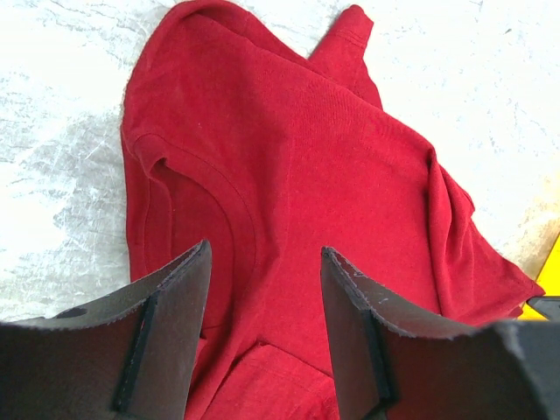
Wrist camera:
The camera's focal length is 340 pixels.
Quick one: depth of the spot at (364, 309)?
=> It's 8.1 centimetres away.
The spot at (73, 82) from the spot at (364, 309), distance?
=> Roughly 23.0 centimetres in a straight line.
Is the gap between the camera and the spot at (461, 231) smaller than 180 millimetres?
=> No.
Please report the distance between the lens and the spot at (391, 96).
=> Looks like 34.3 centimetres.
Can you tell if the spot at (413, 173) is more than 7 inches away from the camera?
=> Yes.
